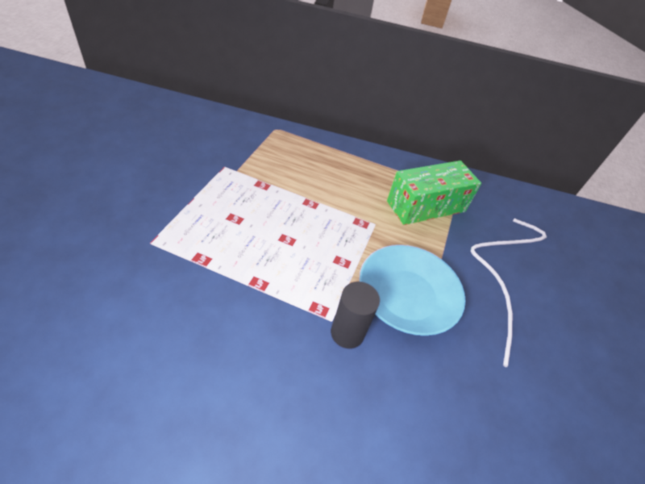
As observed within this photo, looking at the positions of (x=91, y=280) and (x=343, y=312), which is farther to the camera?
(x=91, y=280)

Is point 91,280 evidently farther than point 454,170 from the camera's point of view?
No

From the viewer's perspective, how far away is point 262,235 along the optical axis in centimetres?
63.8

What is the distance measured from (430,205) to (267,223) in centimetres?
27.8

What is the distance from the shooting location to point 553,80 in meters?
0.920

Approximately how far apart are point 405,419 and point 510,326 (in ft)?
0.727

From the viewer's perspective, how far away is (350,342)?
0.516 metres

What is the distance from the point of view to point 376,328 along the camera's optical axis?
555 mm

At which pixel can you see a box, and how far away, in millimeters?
(432, 192), 653 millimeters

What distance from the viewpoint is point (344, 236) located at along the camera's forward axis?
0.659 meters

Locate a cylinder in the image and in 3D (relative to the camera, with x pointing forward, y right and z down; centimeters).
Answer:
(354, 314), at (46.5, 3.7, 8.4)

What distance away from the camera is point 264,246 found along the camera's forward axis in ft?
2.047

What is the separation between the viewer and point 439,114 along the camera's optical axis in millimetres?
1048

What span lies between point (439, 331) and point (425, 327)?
0.021 metres

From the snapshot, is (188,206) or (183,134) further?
(183,134)

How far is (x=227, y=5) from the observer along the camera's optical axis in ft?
3.212

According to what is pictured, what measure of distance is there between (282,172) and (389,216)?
0.215m

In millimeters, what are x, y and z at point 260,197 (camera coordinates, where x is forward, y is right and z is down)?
(695, -108, -78)

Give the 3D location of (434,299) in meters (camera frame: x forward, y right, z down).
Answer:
(0.595, 0.168, 0.086)
